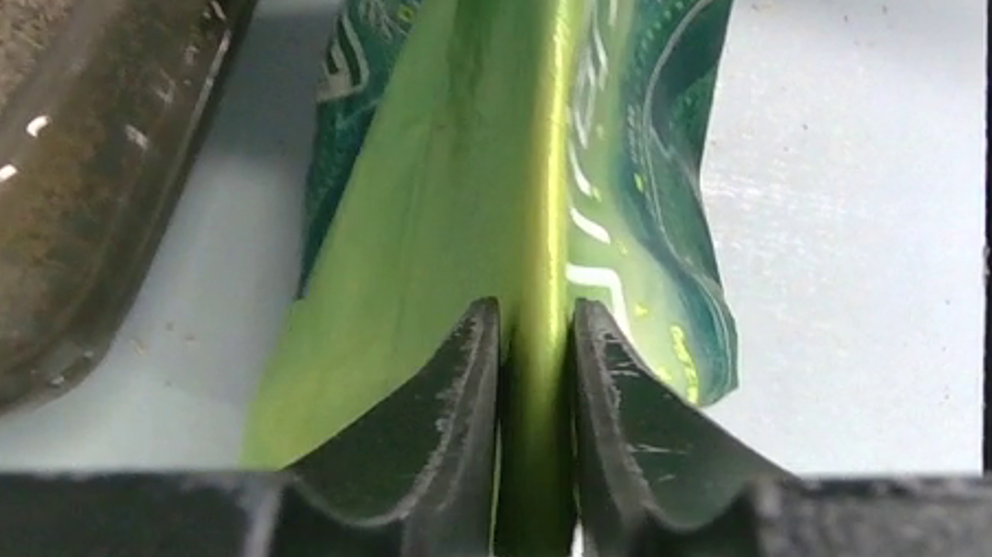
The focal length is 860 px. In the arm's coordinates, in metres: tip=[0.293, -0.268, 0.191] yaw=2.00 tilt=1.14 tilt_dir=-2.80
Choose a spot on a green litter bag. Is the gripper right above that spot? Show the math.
Green litter bag: pixel (486, 75)
Spot straight below the gripper: (534, 299)
Offset right in the picture ≈ -0.007 m
Offset up in the picture ≈ 0.048 m
Picture right, in the arm's axes = (cos(yaw), sin(yaw)) = (cos(2.00), sin(2.00)) = (-0.416, 0.909)
Picture up, in the arm's axes = (-sin(yaw), cos(yaw)) = (-0.909, -0.416)
Move = offset right · picture right + offset up · picture up = -0.007 · (-0.416, 0.909) + 0.048 · (-0.909, -0.416) = (-0.041, -0.026) m
New position = tip + move = (0.293, -0.268) + (-0.041, -0.026) = (0.252, -0.294) m
Distance to move = √((-0.041)² + (-0.026)²) = 0.049 m
Lined up (within 0.02 m)? 0.049 ≥ 0.02, so no
